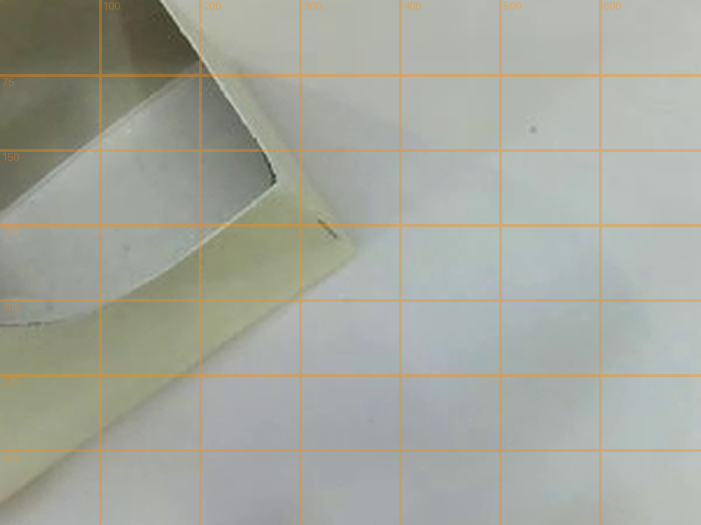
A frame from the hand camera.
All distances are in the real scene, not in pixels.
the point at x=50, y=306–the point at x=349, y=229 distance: 10.4 cm
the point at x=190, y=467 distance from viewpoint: 25.1 cm
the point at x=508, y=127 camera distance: 25.1 cm
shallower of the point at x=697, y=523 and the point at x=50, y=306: The point at x=697, y=523
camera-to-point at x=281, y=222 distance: 20.0 cm
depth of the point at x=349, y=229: 25.5 cm
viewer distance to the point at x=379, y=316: 24.8 cm
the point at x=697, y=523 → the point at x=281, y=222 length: 14.2 cm
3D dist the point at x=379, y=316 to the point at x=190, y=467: 7.5 cm
